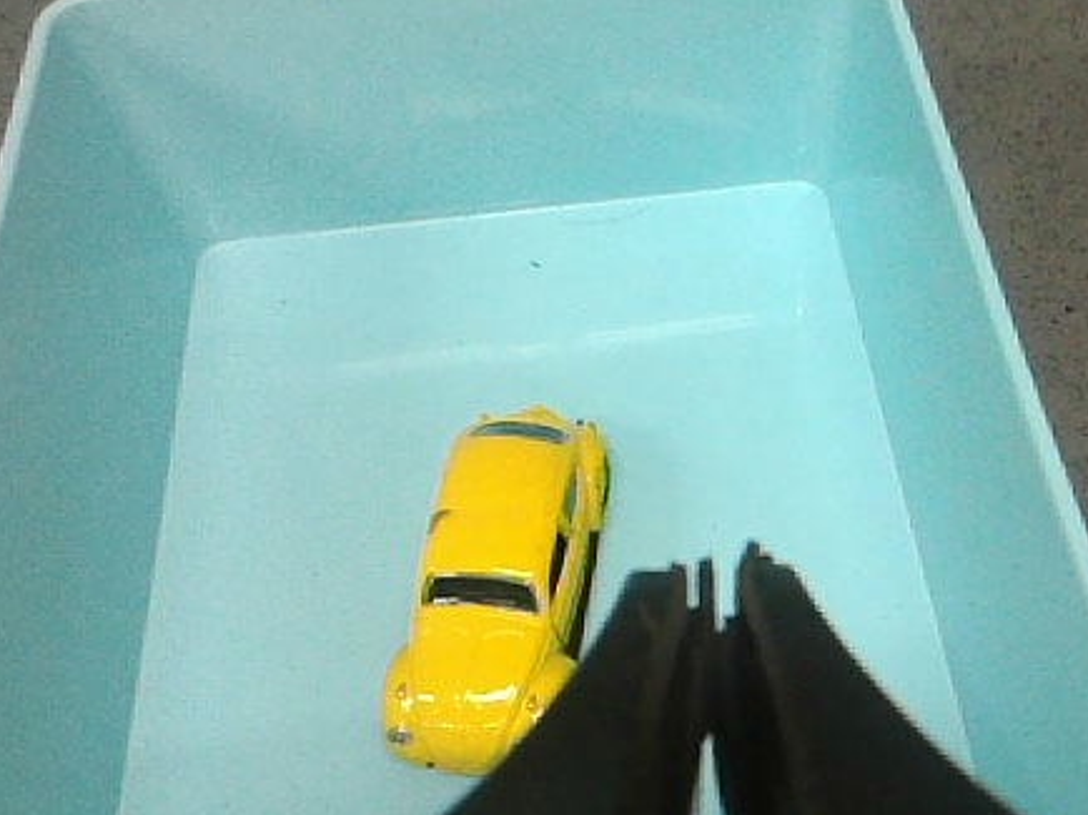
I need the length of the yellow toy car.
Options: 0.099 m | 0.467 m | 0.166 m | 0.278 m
0.099 m
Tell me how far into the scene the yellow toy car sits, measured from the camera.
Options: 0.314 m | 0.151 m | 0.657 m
0.314 m
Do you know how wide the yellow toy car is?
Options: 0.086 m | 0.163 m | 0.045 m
0.045 m
